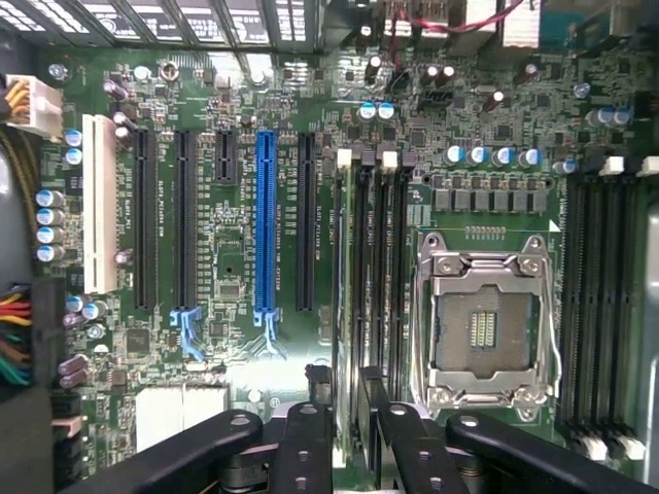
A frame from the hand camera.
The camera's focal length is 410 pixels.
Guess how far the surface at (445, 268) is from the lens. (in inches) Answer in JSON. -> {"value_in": 8.4}
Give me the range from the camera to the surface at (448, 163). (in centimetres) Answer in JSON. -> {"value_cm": 21.2}
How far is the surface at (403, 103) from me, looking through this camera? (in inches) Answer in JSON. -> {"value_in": 8.4}
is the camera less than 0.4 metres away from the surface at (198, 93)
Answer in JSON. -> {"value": true}
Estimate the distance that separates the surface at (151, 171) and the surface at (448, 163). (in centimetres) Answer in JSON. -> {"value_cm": 15.3}
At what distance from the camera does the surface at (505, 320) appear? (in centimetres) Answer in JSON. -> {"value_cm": 21.8}
